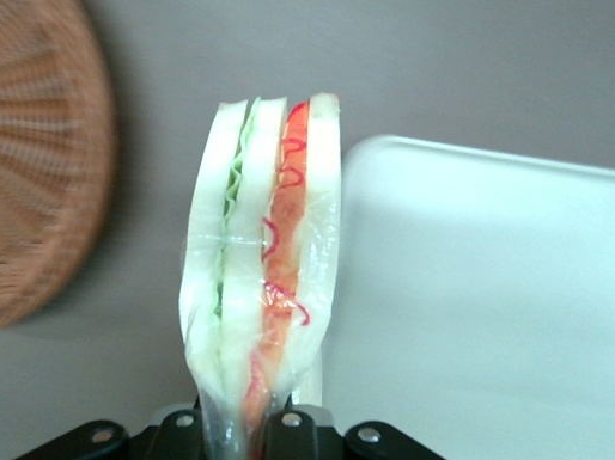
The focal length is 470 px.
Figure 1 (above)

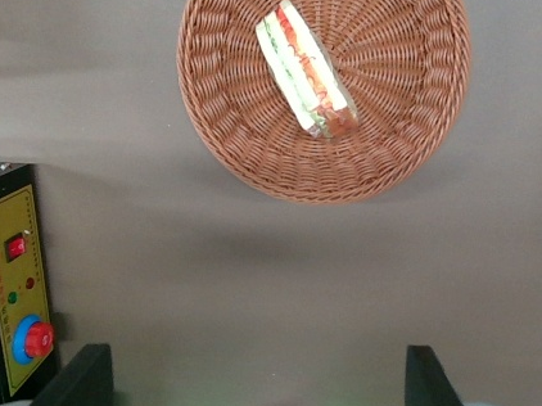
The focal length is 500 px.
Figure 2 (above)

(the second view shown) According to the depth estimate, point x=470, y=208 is 23 in from the camera.
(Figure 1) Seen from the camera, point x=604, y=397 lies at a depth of 14 in.
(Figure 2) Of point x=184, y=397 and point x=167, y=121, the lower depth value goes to point x=167, y=121.
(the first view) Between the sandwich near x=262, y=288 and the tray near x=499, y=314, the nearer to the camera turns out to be the sandwich.
